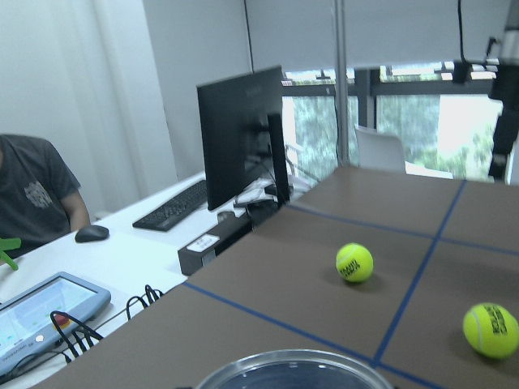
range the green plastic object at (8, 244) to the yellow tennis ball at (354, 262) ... 37.9 in
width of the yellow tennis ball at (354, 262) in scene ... 2.6 in
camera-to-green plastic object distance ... 41.8 in
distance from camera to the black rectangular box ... 36.6 in
